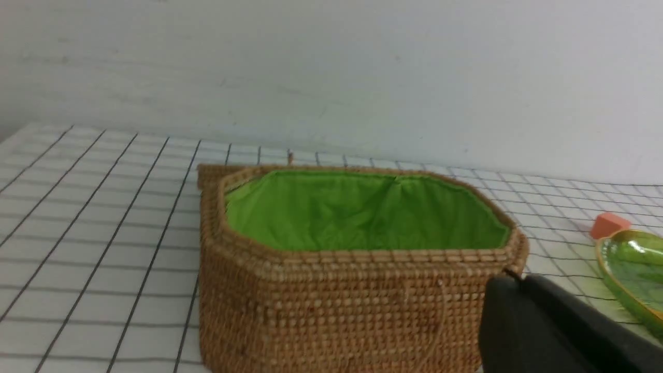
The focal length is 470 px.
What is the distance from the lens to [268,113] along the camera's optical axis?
2.567 feet

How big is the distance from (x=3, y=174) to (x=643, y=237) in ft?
2.714

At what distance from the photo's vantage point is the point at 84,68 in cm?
70.7

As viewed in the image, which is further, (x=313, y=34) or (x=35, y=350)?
(x=313, y=34)

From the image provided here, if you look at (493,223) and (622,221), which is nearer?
(493,223)

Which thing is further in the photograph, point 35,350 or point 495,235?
point 495,235

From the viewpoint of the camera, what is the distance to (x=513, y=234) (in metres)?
0.392

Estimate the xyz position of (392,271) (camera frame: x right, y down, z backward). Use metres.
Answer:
(0.041, 0.055, -0.327)

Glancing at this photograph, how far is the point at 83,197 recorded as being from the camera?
1.804 ft

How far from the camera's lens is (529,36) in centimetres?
78.2

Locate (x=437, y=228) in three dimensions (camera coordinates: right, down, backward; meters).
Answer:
(0.107, 0.037, -0.482)

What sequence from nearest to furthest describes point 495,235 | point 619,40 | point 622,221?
point 495,235 → point 622,221 → point 619,40

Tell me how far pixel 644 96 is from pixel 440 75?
1.316 ft

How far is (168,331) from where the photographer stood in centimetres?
38.9

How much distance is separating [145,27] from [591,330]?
73.4 centimetres

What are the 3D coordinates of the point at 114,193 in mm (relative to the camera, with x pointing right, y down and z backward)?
(-267, 1, -572)

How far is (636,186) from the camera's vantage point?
0.949 metres

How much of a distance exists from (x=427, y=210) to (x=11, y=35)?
634 mm

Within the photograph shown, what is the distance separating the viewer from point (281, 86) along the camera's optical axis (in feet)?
2.504

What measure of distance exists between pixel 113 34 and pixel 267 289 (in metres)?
0.559

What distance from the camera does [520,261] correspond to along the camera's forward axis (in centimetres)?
36.7

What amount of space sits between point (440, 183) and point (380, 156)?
0.380 metres

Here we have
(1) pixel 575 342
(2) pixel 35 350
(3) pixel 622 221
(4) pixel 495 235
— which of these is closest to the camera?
(1) pixel 575 342
